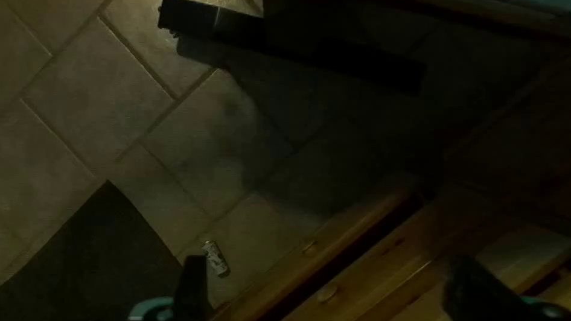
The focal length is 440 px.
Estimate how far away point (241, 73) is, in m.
1.141
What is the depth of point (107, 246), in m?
1.252
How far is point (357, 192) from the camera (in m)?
1.165
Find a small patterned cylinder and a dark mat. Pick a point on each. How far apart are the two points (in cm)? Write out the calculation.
Small patterned cylinder: pixel (215, 258), depth ≈ 122.9 cm
Dark mat: pixel (84, 271), depth ≈ 127.2 cm
Offset across the image ≈ 38.1 cm
Depth offset = 127.2 - 122.9 = 4.3 cm
Straight-line distance = √(offset across the image² + depth offset²) = √(38.1² + 4.3²) = 38.3 cm
